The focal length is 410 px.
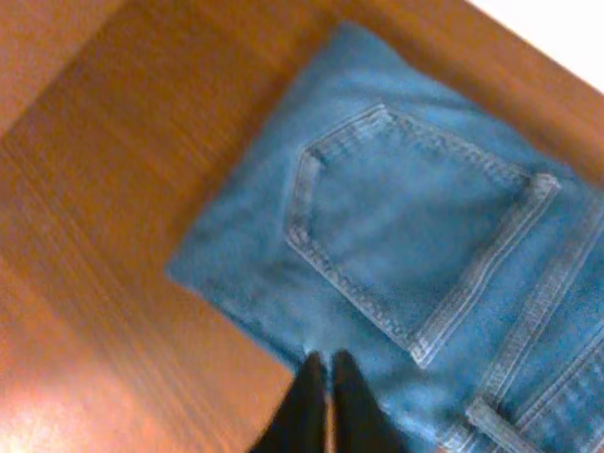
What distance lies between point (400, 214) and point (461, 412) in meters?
0.135

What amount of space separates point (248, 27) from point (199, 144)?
112mm

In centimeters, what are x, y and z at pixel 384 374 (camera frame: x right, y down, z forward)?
(5.6, 10.0, 27.3)

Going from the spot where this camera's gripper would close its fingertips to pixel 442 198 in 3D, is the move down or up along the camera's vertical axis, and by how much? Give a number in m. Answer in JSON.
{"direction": "up", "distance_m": 0.054}

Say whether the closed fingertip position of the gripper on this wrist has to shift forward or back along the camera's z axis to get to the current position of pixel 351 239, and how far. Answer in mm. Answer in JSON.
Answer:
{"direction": "forward", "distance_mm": 192}

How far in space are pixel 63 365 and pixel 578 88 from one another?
475mm

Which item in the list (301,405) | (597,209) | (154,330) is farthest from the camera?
(154,330)

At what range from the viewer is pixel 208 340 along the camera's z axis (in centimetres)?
33.1

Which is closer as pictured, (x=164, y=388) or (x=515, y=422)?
(x=515, y=422)

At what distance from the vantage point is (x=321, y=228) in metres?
0.291

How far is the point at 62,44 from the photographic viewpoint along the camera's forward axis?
36.9cm

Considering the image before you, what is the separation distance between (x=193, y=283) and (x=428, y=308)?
16.8 centimetres

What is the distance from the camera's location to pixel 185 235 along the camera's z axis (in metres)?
0.310

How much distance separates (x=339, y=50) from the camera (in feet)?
0.995

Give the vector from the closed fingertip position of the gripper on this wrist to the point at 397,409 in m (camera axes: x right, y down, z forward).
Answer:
(0.057, 0.089, 0.173)

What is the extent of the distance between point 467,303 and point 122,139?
31.0 cm

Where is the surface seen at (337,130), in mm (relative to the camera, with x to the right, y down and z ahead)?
(26, -69, 294)

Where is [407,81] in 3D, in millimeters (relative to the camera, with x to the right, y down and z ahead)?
(76, -104, 288)

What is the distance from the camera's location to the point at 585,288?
237 mm

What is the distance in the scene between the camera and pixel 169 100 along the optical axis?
14.23 inches

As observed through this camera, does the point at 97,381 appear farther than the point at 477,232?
Yes

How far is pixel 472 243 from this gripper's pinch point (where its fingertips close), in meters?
0.202

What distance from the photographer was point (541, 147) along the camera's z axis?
306 mm

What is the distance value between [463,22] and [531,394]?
0.290 metres

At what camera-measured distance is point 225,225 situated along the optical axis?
304mm

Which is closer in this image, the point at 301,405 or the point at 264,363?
the point at 301,405

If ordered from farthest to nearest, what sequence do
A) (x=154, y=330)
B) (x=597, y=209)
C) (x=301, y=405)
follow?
(x=154, y=330) > (x=597, y=209) > (x=301, y=405)
